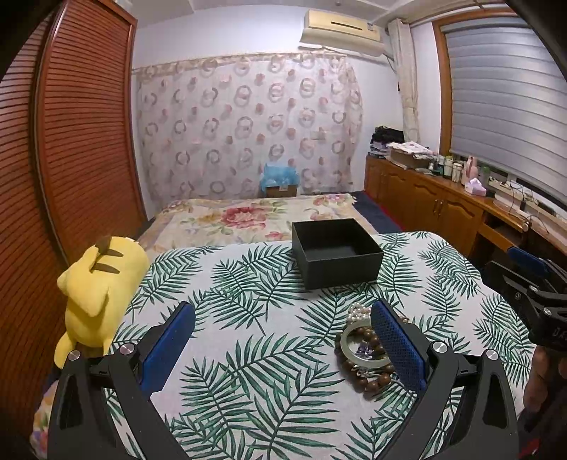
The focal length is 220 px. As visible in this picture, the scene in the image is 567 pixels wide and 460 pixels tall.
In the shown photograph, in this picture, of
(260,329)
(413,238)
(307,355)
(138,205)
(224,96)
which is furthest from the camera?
(224,96)

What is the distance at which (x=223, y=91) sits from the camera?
1668mm

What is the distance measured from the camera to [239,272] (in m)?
0.372

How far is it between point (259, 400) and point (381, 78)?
275.4cm

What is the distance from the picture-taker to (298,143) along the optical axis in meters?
2.055

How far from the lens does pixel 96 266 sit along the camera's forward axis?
0.462 meters

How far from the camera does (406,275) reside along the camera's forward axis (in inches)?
13.83

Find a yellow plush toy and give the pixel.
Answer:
(95, 293)

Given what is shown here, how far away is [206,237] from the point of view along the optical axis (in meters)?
1.063

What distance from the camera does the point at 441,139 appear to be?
1474 mm

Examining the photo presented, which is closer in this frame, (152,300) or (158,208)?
(152,300)

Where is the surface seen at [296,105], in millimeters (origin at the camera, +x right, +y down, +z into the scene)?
(134, -1342, 1858)

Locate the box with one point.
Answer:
(336,253)

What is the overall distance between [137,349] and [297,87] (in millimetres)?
2310

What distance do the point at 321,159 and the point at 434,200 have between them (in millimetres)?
1224

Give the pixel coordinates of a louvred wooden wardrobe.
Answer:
(71, 141)

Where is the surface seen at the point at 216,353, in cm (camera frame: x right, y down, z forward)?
(-8.2, 13.8, 23.3)

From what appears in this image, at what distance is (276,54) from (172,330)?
2377 mm

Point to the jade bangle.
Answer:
[361, 348]

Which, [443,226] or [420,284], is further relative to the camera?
[443,226]

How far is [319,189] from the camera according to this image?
2253mm
